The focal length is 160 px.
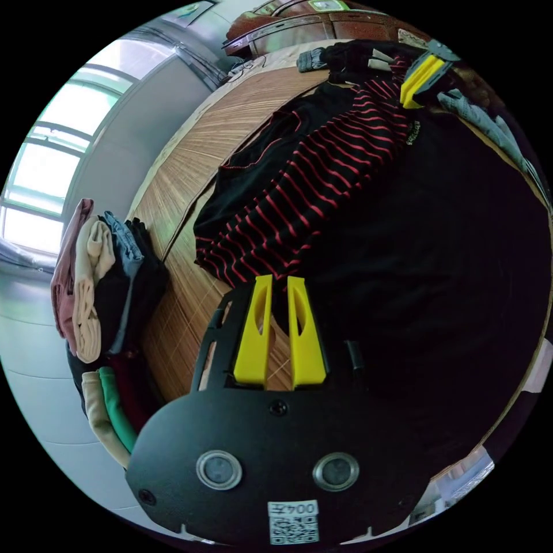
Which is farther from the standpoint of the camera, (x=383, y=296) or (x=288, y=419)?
(x=383, y=296)

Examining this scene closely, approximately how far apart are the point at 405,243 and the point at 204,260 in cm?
28.7

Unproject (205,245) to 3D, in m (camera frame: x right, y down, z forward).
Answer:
(-0.128, -0.064, 0.259)

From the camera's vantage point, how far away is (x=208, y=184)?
12.07 inches

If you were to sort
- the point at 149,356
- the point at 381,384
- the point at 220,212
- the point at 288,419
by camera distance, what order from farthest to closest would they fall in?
the point at 149,356 → the point at 220,212 → the point at 381,384 → the point at 288,419

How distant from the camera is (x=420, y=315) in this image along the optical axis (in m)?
0.13

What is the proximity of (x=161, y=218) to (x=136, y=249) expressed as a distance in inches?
7.24

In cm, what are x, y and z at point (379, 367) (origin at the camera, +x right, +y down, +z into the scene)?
(10.8, 9.3, 14.1)

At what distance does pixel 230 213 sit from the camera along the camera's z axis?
243mm

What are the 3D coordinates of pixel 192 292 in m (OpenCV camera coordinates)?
(-0.170, 0.020, 0.286)

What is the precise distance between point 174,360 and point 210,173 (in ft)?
1.45

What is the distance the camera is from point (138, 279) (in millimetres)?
264

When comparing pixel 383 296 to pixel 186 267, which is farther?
pixel 186 267

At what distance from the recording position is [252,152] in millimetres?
258

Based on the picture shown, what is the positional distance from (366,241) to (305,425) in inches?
7.01

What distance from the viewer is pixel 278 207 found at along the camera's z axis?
19.9 cm

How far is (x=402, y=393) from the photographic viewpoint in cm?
12.3

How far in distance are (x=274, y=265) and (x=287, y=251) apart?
0.02 m

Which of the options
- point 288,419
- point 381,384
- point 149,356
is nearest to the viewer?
point 288,419

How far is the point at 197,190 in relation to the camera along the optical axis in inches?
12.59

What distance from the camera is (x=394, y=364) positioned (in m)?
0.13

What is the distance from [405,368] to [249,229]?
25.9 cm

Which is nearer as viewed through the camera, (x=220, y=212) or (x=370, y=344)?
(x=370, y=344)
